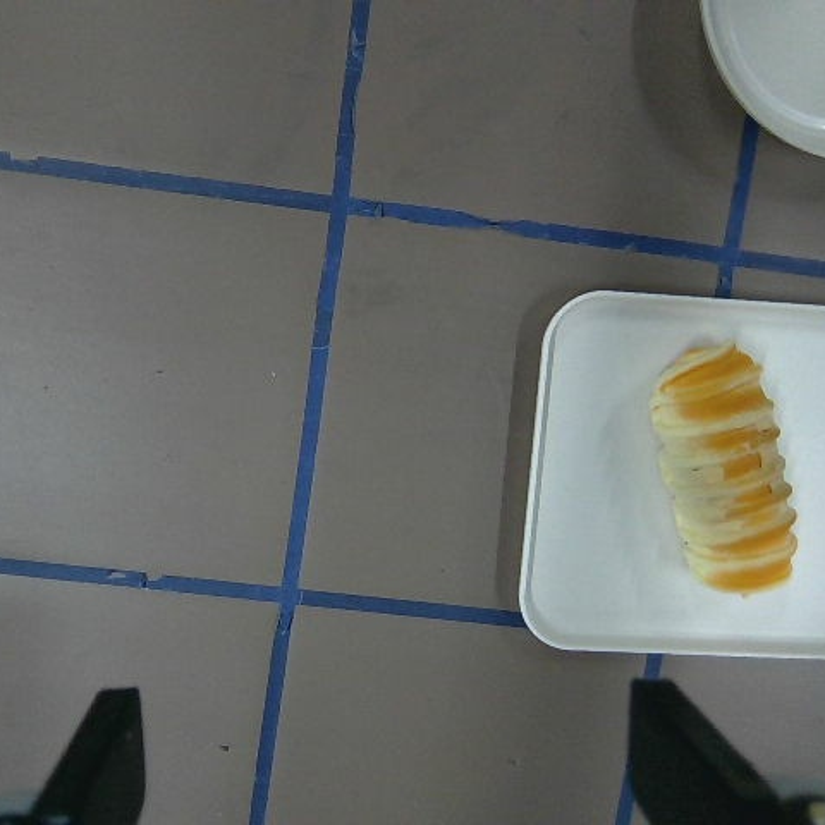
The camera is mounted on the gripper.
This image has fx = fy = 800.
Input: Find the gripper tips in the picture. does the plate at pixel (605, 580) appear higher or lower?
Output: Higher
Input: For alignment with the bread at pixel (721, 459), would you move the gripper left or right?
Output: Right
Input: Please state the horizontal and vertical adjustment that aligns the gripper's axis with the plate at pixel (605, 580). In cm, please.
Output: 16.4 centimeters right and 8.4 centimeters down
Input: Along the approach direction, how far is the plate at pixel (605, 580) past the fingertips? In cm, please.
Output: 33.1 centimeters
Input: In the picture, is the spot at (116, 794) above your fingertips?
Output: No
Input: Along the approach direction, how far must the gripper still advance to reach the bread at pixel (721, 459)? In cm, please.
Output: 29.6 centimeters
